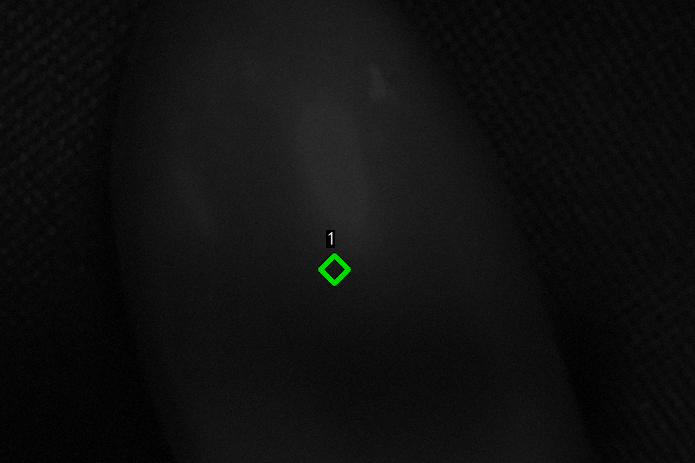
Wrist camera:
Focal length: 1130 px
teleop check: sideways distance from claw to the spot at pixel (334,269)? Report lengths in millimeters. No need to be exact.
4 millimetres to the left.

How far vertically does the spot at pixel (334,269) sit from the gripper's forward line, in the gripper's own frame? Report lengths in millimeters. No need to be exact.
9 millimetres up.

